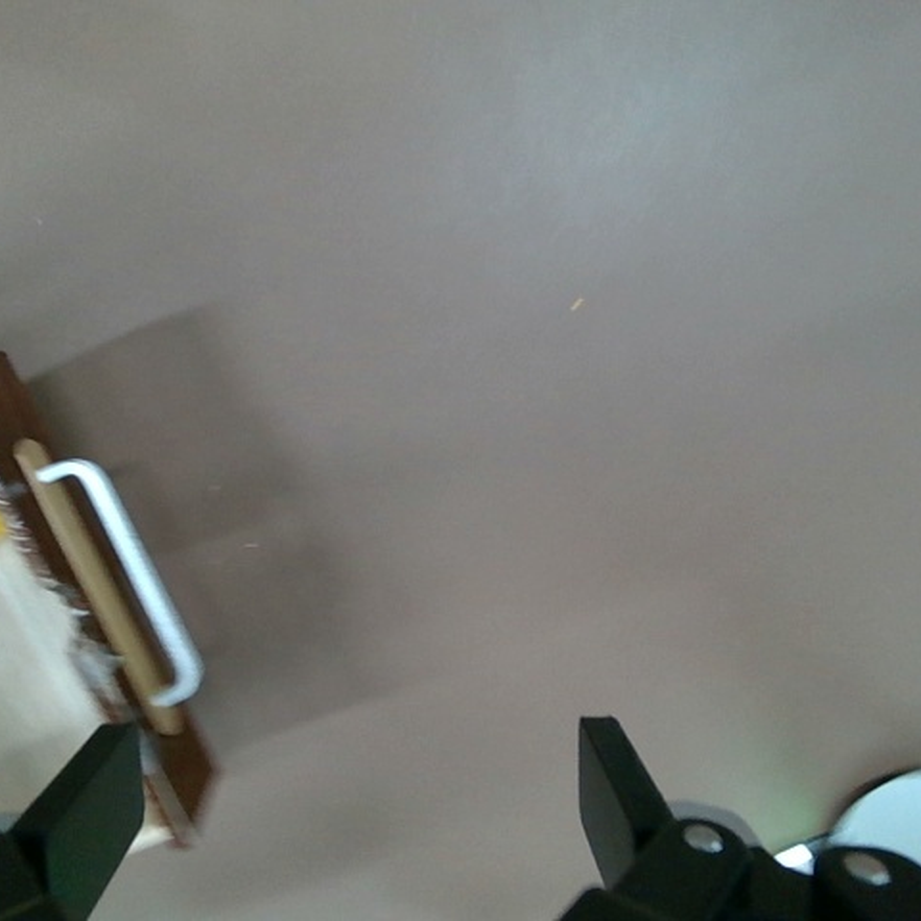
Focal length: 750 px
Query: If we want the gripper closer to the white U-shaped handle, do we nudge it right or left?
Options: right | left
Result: left
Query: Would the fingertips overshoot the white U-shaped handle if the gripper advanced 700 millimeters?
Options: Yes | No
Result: Yes
